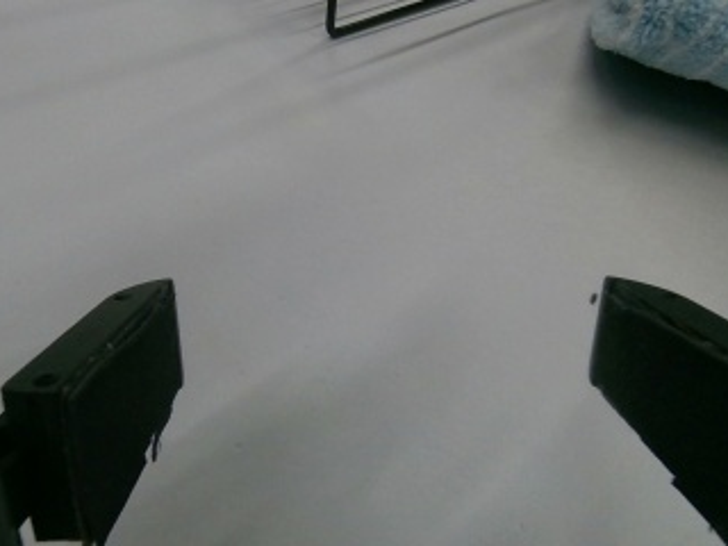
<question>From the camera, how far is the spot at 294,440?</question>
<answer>12.7 cm.</answer>
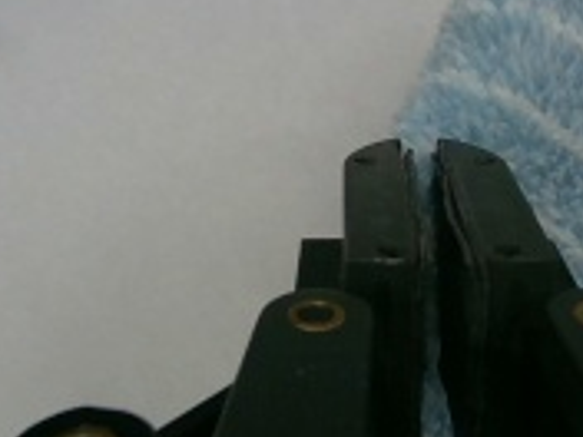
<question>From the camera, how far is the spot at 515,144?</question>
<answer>12.0 cm.</answer>
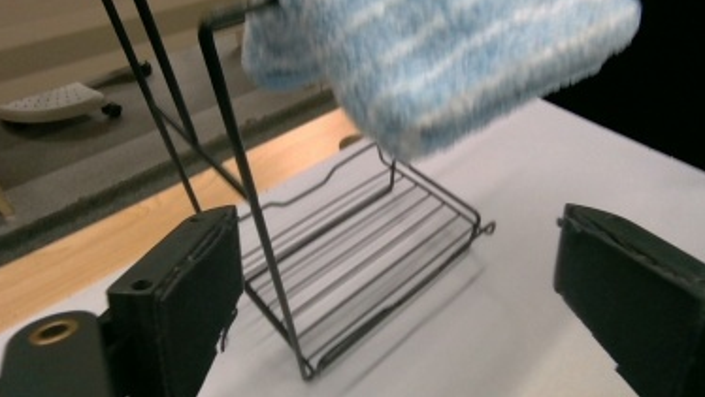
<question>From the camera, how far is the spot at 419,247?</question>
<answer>39.2 cm.</answer>
